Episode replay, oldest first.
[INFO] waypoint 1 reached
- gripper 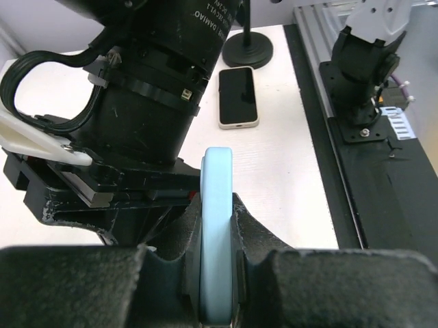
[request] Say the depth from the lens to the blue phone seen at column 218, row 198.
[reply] The camera is 0.110m from the blue phone seen at column 218, row 198.
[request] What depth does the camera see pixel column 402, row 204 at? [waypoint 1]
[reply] Around 0.385m.
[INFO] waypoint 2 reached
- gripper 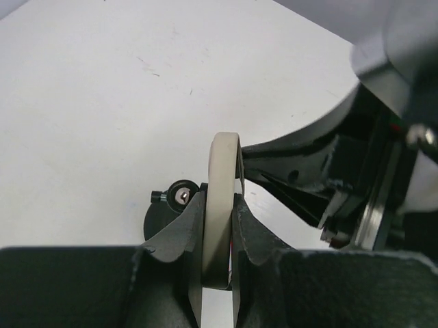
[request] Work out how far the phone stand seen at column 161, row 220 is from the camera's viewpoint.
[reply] The depth is 0.341m.
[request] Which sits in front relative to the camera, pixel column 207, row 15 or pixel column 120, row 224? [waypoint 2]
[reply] Closer: pixel column 120, row 224
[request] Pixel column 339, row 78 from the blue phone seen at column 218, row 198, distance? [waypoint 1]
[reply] Looks like 0.442m.
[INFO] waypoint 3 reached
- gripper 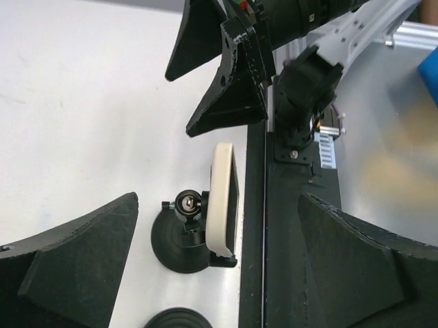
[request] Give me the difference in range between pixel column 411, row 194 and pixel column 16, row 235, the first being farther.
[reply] 0.095m behind.
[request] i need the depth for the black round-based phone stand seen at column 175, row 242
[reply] Looks like 0.399m.
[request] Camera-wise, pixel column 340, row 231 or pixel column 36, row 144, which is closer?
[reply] That would be pixel column 340, row 231.
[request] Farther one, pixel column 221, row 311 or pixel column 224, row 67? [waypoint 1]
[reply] Pixel column 224, row 67 is farther.
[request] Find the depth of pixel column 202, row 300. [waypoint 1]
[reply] It's 0.093m away.
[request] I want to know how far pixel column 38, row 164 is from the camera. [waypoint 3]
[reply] Depth: 0.433m.
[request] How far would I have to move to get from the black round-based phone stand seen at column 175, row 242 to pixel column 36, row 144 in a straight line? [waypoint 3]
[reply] 0.288m or so.
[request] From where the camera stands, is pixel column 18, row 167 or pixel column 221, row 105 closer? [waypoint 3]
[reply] I'd say pixel column 221, row 105.
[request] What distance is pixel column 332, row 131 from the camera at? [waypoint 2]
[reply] That's 0.139m.
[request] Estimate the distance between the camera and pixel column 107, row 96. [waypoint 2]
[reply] Its depth is about 0.416m.
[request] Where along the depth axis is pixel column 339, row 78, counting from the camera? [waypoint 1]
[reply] Its depth is about 0.462m.
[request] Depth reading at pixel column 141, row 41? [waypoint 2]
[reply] Around 0.451m.
